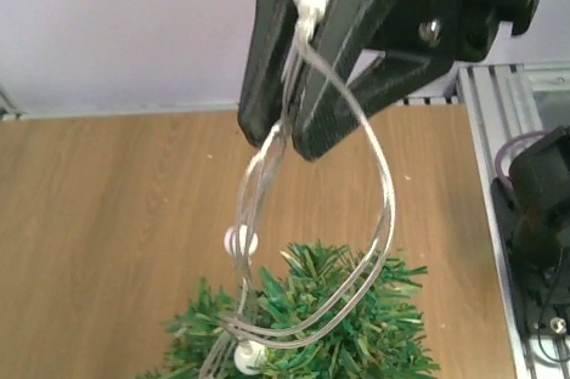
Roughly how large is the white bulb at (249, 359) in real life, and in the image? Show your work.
True size ≈ 1.4 cm
Endpoints: (249, 341), (249, 374)
Size in the image = 374 - 341 = 33 px
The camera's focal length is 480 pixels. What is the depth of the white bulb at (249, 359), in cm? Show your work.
Distance = focal length · true size / size in the image = 480 · 1.4 / 33 = 20.4 cm
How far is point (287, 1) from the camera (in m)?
0.137
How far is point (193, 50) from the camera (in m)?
0.685
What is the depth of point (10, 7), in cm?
64.3
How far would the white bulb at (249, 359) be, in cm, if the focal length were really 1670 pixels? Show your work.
Distance = focal length · true size / size in the image = 1670 · 1.4 / 33 = 70.8 cm
